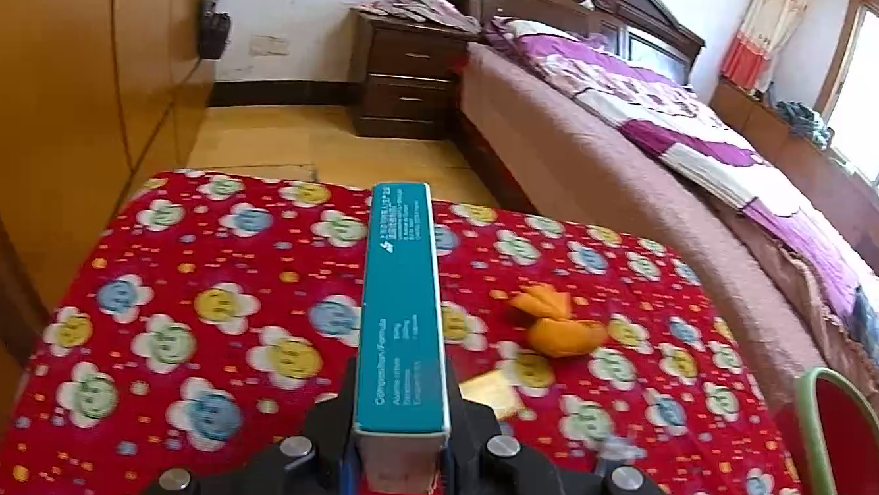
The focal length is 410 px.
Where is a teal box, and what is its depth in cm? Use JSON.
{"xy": [401, 381], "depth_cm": 8.1}
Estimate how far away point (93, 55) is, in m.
0.393
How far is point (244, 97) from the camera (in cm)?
166.7
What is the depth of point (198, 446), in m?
0.166
